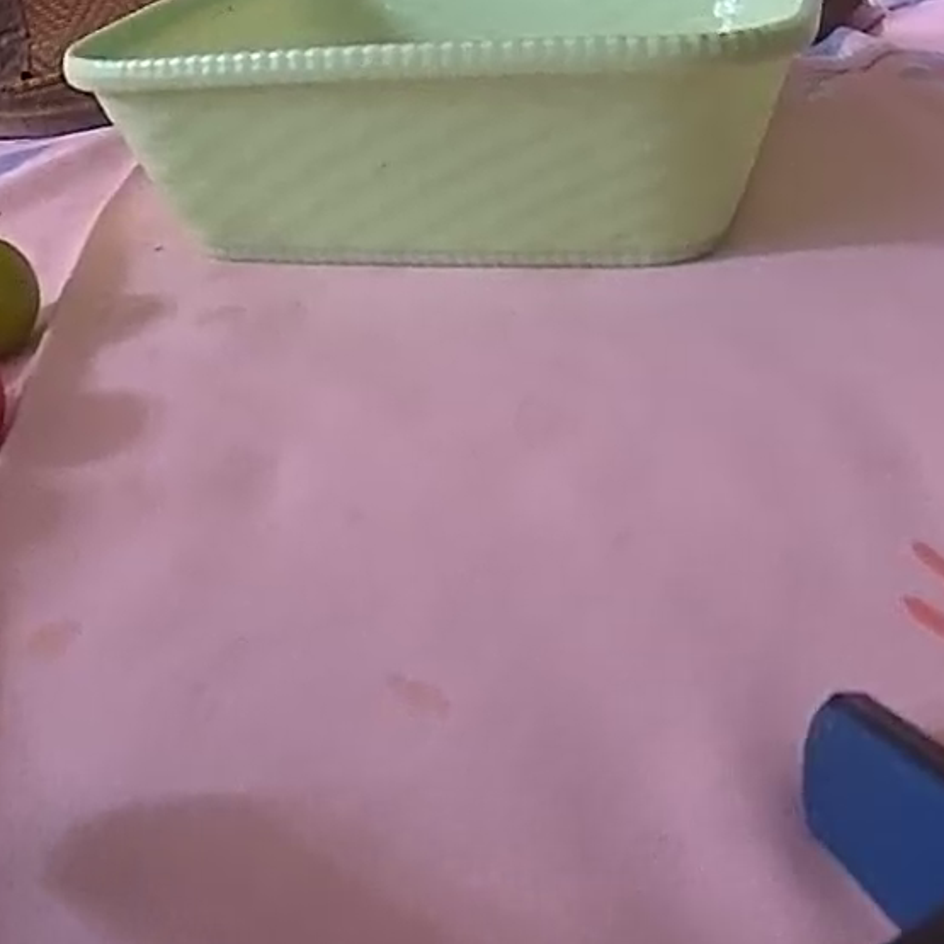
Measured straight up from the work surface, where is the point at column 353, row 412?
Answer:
approximately 0.000 m
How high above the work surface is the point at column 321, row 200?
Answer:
approximately 0.016 m
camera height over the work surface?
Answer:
approximately 0.120 m
